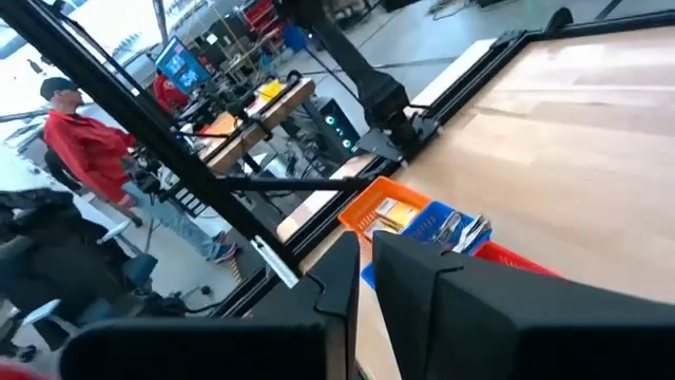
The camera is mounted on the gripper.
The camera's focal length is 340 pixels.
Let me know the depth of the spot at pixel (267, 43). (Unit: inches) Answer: Around 197.3 in.
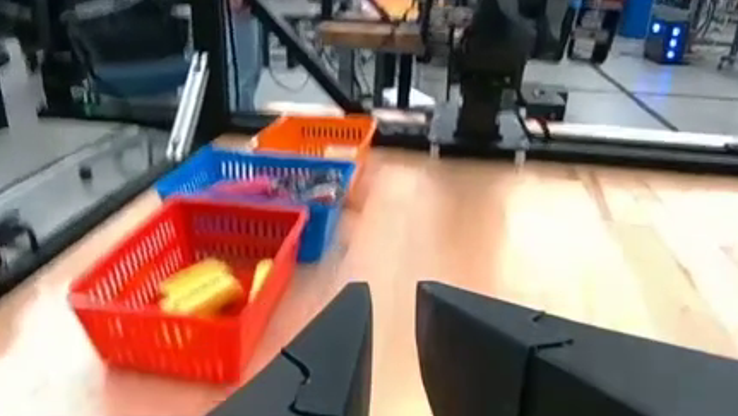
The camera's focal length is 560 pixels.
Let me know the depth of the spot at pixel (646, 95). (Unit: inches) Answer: Around 172.1 in.
